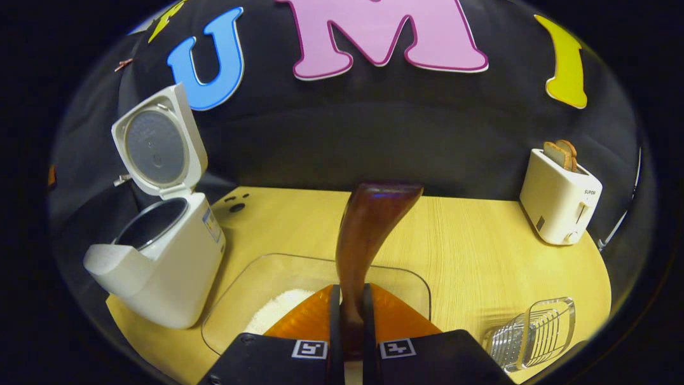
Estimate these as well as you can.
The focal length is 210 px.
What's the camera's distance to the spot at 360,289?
About 4.3 in
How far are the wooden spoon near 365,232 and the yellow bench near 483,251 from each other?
About 13.1 in
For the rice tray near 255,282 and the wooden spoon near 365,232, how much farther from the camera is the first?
About 7.6 in
